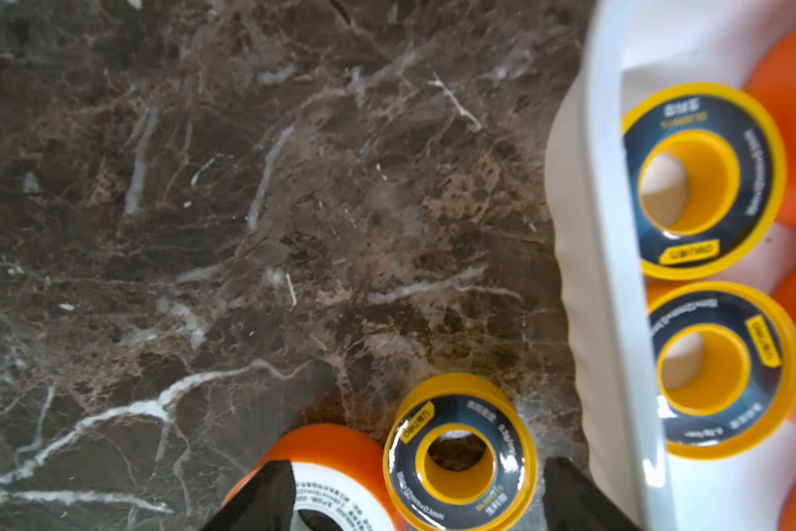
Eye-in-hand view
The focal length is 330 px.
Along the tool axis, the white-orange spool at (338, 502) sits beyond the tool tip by 11 mm.
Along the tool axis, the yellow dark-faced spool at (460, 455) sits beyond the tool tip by 30 mm.
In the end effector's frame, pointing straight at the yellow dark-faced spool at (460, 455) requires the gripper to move down.
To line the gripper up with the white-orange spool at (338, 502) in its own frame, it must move 30 mm down.
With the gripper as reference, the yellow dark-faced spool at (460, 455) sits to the right.
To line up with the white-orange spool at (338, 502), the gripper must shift left.
